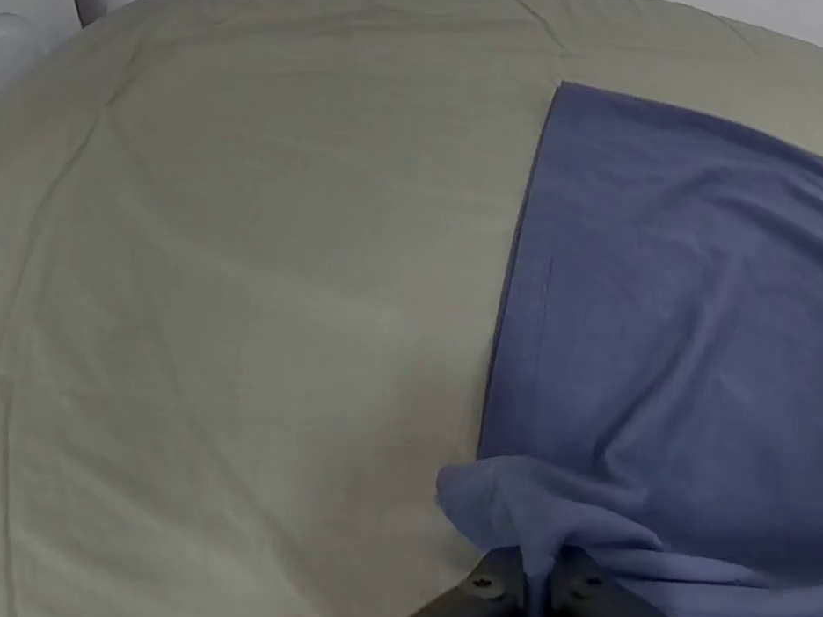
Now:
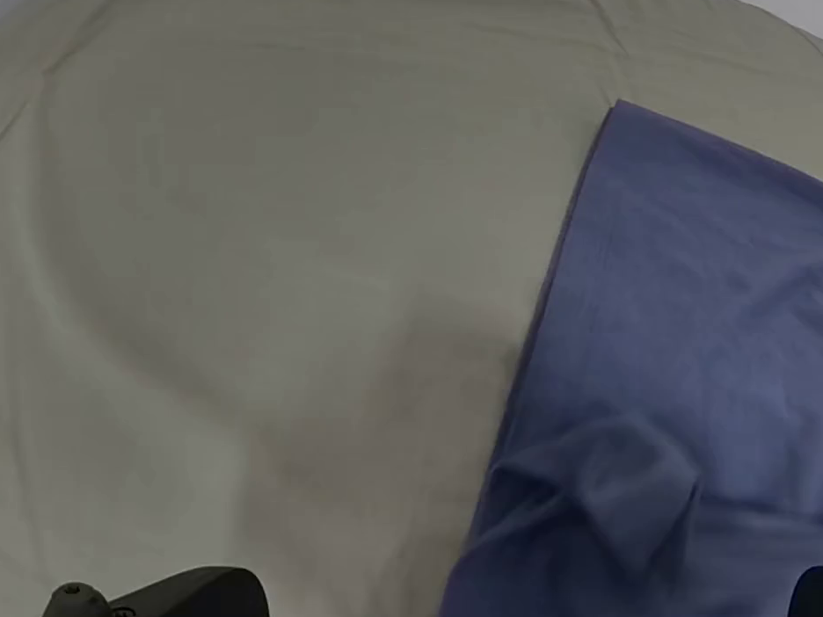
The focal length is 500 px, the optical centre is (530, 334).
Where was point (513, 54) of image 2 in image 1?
[479, 65]
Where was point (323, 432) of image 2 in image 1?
[382, 296]
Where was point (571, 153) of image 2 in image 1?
[529, 126]
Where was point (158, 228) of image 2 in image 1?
[237, 199]
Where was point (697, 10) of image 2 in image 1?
[628, 12]
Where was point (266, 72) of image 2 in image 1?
[292, 94]
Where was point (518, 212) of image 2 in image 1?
[496, 164]
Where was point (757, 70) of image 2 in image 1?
[679, 54]
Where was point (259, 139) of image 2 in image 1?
[301, 138]
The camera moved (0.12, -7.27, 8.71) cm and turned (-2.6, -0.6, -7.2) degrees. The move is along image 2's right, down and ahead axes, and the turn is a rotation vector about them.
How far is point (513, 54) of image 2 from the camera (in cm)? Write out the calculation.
Same point in image 1: (479, 65)
Lens distortion: too large to triangulate
Depth ≈ 32.3 cm
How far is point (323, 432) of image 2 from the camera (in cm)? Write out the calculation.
Same point in image 1: (382, 296)
Lens distortion: too large to triangulate
Depth ≈ 15.7 cm
